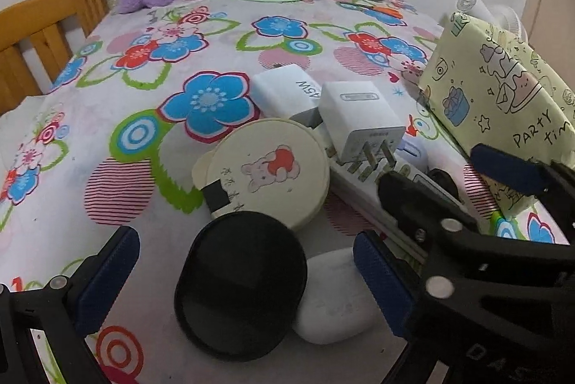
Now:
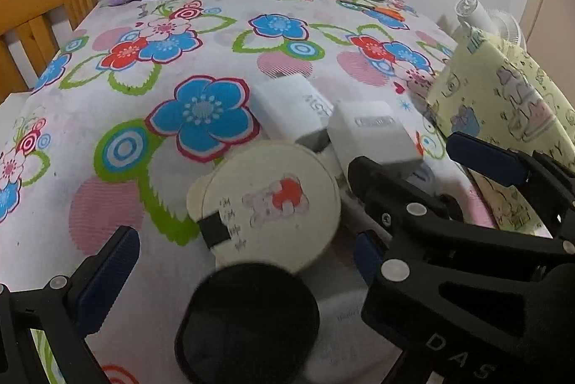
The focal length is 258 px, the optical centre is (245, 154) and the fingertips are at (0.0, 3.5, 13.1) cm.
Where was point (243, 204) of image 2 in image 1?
[242, 172]
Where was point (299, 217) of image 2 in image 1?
[291, 181]
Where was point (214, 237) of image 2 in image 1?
[216, 203]
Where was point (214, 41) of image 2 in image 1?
[219, 41]
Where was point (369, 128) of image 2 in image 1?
[354, 103]
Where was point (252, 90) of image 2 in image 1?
[253, 80]
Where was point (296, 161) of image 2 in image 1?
[289, 134]
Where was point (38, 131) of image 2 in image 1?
[57, 123]
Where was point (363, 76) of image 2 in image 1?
[358, 68]
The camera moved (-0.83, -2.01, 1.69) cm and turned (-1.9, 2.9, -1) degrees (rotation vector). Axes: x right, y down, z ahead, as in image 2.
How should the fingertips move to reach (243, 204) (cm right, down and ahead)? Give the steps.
In image 1: (242, 172)
Lens distortion: small
With the camera's turn undone = (242, 172) rotated by (1.9, -2.9, 1) degrees = (229, 163)
Parallax in y = 163 − 204 = -41 px
Pixels from centre = 163 − 154 = 9 px
Depth = (focal length × move down − pixels from centre × move ahead) / parallax = (258 × (-2.01) − 9 × 1.69) / (-41) = (-518.58 − 15.21) / (-41) = -533.79 / (-41) = 13.0 cm
Right of the camera = (x − centre x) × depth / focal length = (243 − 245) × 13.0 / 258 = -0.1 cm
Down from the camera = (y − centre y) × depth / focal length = (204 − 154) × 13.0 / 258 = 2.5 cm
From the fingertips = (right, down, depth) − fingertips = (-0.1, 2.5, 13.0) − (0.0, 3.5, 13.1) = (-0.1, -1.0, -0.1) cm
Would the fingertips close on that exact spot? yes
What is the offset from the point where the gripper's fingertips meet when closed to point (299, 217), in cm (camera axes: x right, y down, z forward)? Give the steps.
In image 1: (291, 181)
Lens distortion: small
With the camera's turn undone = (291, 181) rotated by (1.9, -2.9, 1) degrees = (277, 173)
Parallax in y = 173 − 217 = -44 px
Pixels from centre = 173 − 154 = 19 px
Depth = (focal length × move down − pixels from centre × move ahead) / parallax = (258 × (-2.01) − 19 × 1.69) / (-44) = (-518.58 − 32.11) / (-44) = -550.69 / (-44) = 12.5 cm
Right of the camera ≈ 2.7 cm
Down from the camera ≈ 3.2 cm
From the fingertips = (right, down, depth) − fingertips = (2.7, 3.2, 12.5) − (0.0, 3.5, 13.1) = (2.7, -0.3, -0.6) cm
Would the fingertips close on that exact spot? maybe
